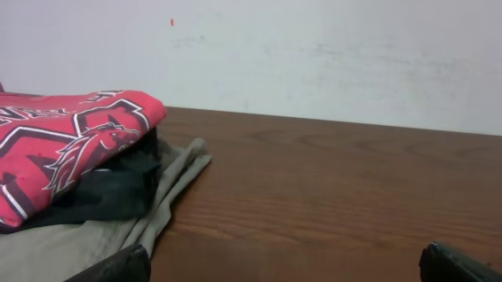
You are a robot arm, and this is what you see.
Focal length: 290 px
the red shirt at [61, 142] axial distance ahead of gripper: 0.152 m
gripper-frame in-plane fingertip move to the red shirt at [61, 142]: left 0.191 m, down 0.024 m
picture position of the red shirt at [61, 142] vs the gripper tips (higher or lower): higher
